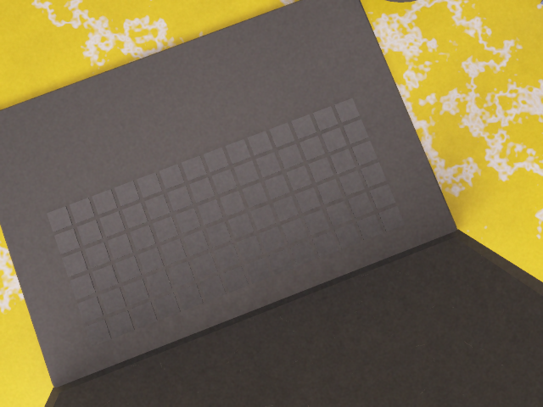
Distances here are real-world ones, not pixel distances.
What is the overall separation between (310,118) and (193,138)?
0.320ft

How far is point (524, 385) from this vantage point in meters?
0.213

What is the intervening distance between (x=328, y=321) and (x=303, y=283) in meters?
0.054

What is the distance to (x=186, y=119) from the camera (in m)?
0.372

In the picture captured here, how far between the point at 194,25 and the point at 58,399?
316 mm

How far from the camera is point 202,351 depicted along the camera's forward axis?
0.328m

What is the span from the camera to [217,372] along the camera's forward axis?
0.299 meters

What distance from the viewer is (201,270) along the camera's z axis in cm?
35.9

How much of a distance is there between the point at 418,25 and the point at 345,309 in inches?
9.89

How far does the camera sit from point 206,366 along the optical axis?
1.015 ft

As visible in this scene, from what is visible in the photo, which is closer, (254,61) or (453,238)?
(453,238)

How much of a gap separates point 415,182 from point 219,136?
16.3cm

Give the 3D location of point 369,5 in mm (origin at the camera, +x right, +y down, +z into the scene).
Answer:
(85, -171, 394)

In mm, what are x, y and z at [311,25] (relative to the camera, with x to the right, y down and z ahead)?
(34, -149, 380)

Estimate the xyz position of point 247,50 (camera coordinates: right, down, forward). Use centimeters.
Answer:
(-2.0, -12.7, 37.8)

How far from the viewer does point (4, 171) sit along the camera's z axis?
0.367m

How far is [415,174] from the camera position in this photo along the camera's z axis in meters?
0.367

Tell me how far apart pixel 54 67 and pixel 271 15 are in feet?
0.621

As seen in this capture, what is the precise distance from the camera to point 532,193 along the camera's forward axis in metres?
0.378
